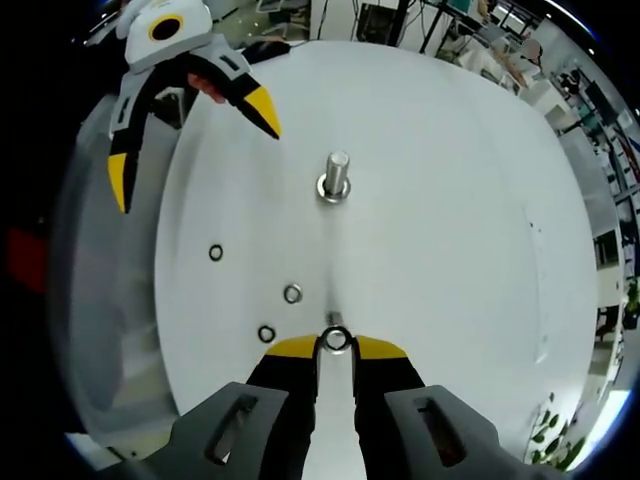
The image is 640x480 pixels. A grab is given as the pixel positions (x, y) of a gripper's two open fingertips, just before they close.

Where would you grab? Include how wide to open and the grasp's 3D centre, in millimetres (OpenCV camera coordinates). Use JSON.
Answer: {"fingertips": [[314, 175], [356, 182]], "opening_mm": 41, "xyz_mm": [7, -63, 195]}

